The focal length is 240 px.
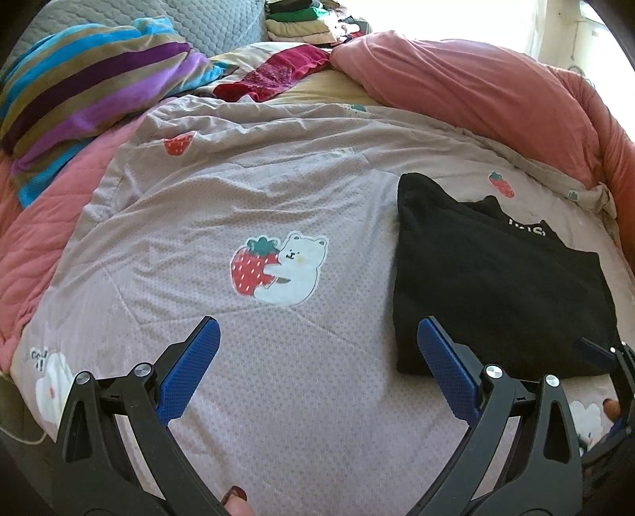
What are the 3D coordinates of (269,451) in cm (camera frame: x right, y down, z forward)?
(-3.2, 13.4, 12.4)

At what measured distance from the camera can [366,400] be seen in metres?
0.148

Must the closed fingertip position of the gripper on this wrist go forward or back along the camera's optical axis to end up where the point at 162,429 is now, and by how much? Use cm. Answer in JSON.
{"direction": "back", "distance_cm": 8.9}

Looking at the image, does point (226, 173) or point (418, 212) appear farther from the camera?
point (226, 173)

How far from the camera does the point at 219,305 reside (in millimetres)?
202

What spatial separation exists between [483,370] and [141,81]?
0.592 meters

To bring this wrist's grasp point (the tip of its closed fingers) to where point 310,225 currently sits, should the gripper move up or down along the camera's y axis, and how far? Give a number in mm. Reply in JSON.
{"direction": "up", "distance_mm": 66}

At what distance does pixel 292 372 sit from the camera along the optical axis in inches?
6.51

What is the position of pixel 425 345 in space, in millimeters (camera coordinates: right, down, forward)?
(51, 43, 102)

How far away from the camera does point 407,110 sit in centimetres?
47.0

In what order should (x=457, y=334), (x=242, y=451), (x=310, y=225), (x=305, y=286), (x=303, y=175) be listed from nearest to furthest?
(x=242, y=451) < (x=457, y=334) < (x=305, y=286) < (x=310, y=225) < (x=303, y=175)

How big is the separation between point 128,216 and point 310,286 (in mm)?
251

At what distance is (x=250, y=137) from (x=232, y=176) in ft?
0.284

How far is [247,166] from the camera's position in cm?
32.6

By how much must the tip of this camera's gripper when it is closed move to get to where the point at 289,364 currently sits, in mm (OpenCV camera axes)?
(-20, 49, 39)

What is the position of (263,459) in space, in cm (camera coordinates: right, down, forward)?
(-3.6, 13.9, 11.9)

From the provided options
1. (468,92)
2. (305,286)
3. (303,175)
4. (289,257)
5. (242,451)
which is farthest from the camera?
(468,92)

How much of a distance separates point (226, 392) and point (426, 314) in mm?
165

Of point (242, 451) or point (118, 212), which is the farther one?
point (118, 212)

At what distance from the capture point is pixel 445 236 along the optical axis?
0.753ft

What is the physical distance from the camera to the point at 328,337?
18.4 cm

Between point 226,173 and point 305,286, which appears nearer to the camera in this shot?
point 305,286

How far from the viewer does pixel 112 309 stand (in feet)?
0.604

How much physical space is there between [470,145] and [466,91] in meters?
0.123

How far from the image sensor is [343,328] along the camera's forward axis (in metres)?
0.189

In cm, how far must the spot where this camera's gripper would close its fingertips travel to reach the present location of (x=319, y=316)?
6.9

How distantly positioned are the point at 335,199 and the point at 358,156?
9.9cm
